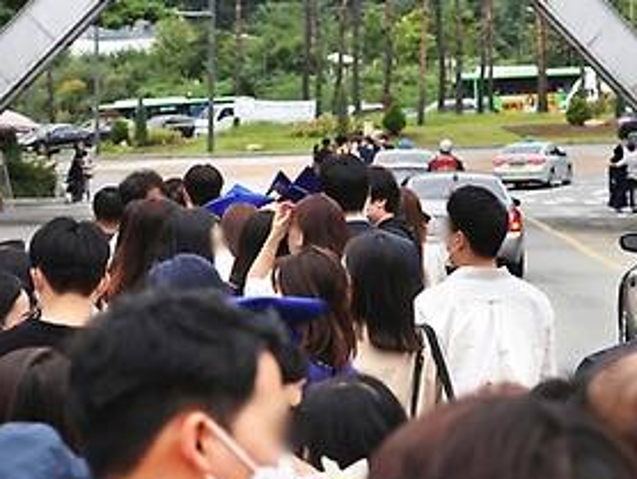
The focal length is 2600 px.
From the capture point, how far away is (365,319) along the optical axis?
8150 millimetres

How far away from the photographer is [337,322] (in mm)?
7861

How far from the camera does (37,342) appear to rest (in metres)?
7.86

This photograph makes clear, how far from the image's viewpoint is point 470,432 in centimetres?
305

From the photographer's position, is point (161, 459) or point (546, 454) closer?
point (546, 454)

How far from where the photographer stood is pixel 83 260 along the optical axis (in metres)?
8.26

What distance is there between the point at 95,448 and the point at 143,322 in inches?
8.4

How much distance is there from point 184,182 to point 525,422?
12689 millimetres

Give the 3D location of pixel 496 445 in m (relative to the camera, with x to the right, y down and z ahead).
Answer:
(0.20, 0.24, 3.02)

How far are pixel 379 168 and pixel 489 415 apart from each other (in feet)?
38.5

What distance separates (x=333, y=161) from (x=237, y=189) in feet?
7.54

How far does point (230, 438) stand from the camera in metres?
3.84

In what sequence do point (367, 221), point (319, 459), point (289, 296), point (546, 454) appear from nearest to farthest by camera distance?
point (546, 454)
point (319, 459)
point (289, 296)
point (367, 221)

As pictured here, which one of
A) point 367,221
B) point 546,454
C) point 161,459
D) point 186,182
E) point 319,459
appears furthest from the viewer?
point 186,182

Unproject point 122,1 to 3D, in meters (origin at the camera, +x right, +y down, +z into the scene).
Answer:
(-5.16, -6.28, 68.44)

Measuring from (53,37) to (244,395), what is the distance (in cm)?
4445

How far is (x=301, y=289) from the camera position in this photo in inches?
310

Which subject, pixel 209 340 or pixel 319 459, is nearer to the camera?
pixel 209 340

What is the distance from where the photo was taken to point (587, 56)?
158 feet

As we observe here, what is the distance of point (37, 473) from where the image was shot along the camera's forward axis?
434 centimetres

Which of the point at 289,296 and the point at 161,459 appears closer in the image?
the point at 161,459

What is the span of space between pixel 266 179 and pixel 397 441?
65708 mm

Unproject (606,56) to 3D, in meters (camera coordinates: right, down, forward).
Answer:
(5.35, -3.41, 48.34)
